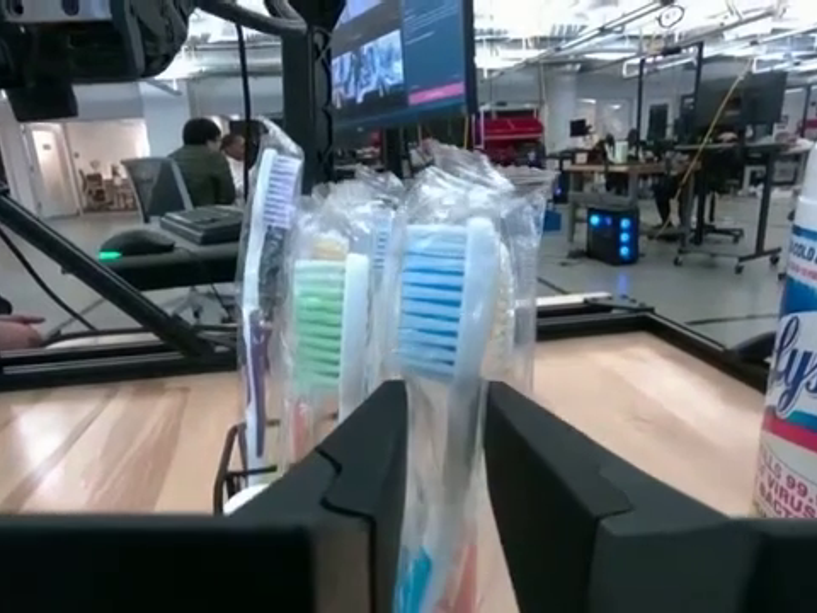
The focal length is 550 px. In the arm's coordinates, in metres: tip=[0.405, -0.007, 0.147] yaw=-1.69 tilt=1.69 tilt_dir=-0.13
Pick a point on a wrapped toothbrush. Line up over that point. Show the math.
Wrapped toothbrush: pixel (441, 332)
Where the gripper would land: (444, 401)
Gap right in the picture: about 0.000 m
Gap up in the picture: about -0.002 m
Picture right, in the arm's axes = (cos(yaw), sin(yaw)) = (cos(-1.69), sin(-1.69)) = (-0.119, -0.993)
Picture up, in the arm's axes = (-sin(yaw), cos(yaw)) = (0.993, -0.119)
Move = gap right * picture right + gap up * picture up = 0.000 * (-0.119, -0.993) + (-0.002) * (0.993, -0.119) = (-0.002, 0.000) m
Target = tip + move = (0.405, -0.007) + (-0.002, 0.000) = (0.403, -0.007) m
Distance to move = sqrt((-0.002)^2 + 0.000^2) = 0.002 m
Already lined up (within 0.02 m)? 0.002 < 0.02, so yes
